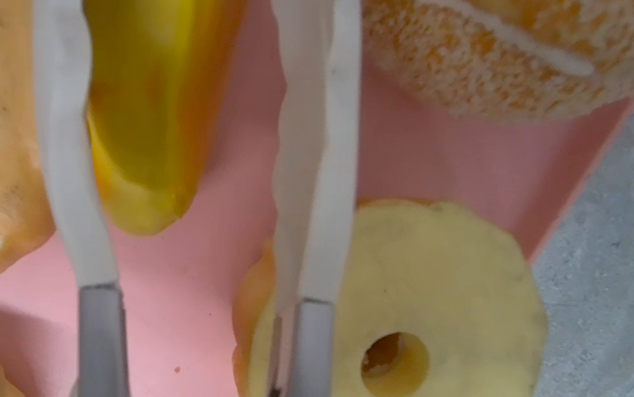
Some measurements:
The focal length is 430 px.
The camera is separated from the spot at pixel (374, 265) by 124 mm.
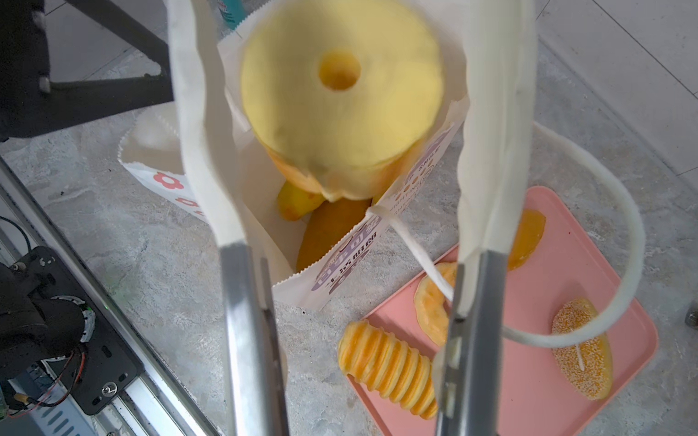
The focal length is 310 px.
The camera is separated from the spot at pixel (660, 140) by 475 mm.
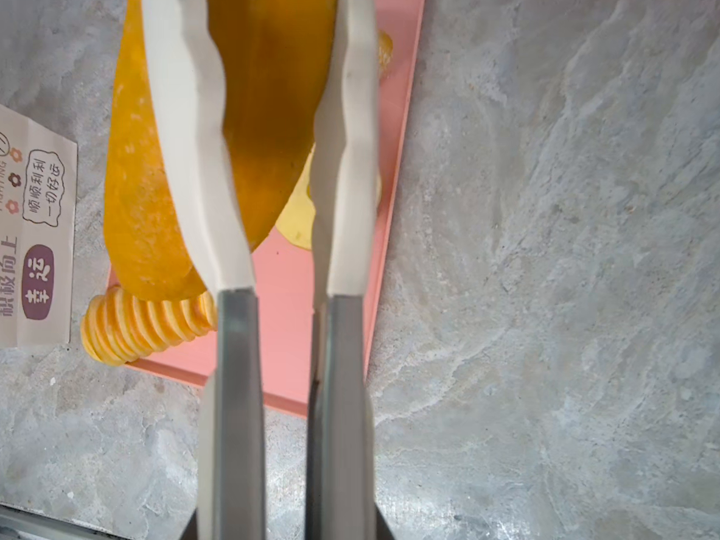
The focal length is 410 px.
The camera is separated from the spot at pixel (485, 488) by 319 mm.
